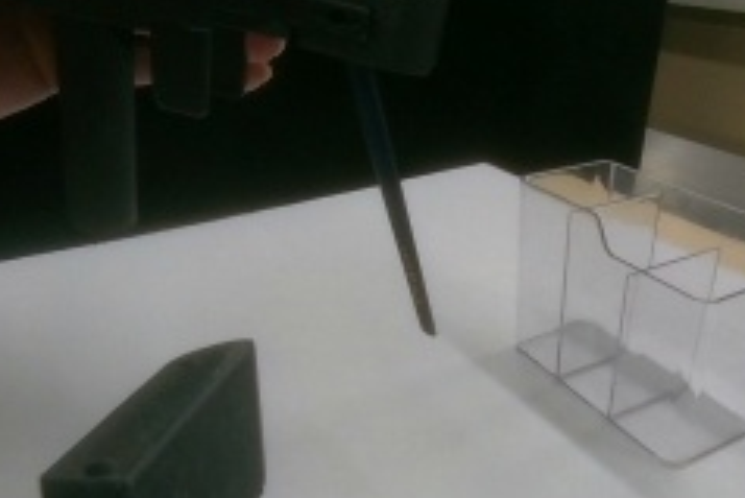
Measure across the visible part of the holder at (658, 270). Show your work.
True span ≈ 11.4 cm
Edge pixels: (599, 407), (679, 190)
Apparent span = sqrt((679 - 599)^2 + (407 - 190)^2) = 231 px
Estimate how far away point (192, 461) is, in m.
0.076
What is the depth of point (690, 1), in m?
1.726
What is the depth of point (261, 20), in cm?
19.1
